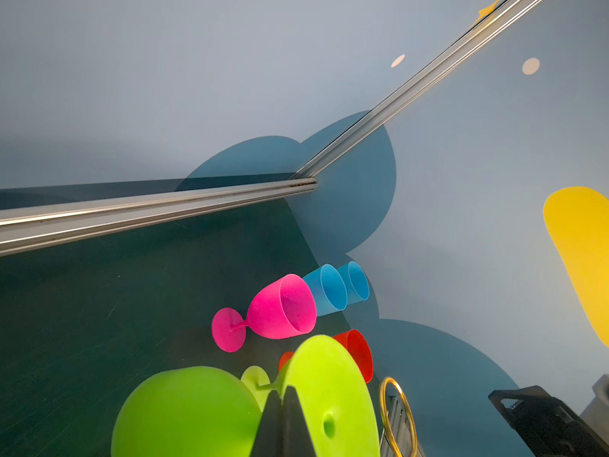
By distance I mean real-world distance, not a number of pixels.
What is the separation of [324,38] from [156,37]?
0.191 metres

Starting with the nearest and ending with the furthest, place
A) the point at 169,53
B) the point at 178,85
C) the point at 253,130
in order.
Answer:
the point at 169,53, the point at 178,85, the point at 253,130

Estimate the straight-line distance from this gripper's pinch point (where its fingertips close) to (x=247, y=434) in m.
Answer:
0.057

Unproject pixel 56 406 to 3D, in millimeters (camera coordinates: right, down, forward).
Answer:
(-260, 171, 228)

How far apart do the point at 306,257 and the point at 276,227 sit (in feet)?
0.430

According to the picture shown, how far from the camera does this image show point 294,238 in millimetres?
738

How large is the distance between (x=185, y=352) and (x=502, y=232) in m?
0.702

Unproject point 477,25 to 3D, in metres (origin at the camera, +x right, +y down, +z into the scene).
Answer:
(0.322, -0.356, 0.563)

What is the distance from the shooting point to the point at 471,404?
0.727 meters

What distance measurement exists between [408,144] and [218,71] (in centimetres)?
53.4

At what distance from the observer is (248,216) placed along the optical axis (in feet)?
2.014

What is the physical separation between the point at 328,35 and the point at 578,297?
2.327 ft

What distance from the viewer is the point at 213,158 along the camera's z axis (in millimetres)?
418

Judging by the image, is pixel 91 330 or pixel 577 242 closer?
pixel 91 330

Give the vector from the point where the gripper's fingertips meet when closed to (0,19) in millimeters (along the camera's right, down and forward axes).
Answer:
(-158, -168, 50)

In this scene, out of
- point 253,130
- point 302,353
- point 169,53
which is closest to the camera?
point 302,353

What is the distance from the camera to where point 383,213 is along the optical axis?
0.736m

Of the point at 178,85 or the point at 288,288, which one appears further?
the point at 288,288

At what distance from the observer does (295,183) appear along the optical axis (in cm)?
70.8

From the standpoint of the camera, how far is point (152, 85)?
233 mm

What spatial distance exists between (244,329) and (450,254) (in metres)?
0.541

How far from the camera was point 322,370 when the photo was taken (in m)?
0.111

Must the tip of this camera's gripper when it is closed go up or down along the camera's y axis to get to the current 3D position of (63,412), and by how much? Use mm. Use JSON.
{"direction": "down", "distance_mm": 119}

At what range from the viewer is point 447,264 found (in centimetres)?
69.0

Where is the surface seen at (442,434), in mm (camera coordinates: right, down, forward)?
(421, 592, 780)

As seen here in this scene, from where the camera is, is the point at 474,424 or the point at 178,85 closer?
the point at 178,85

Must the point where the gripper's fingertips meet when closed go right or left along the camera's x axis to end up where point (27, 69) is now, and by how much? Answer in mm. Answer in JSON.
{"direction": "left", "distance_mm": 173}
